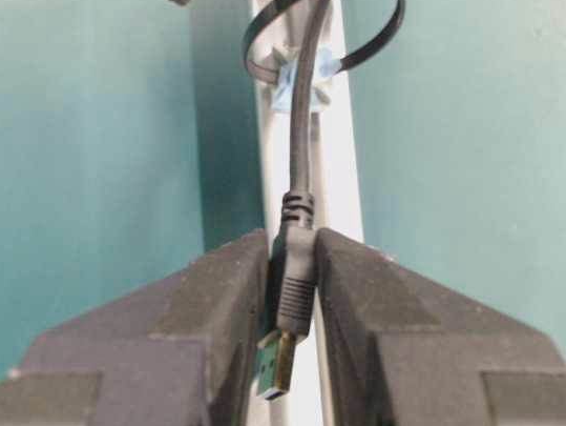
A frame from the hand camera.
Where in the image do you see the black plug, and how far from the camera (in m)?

(292, 270), 0.15 metres

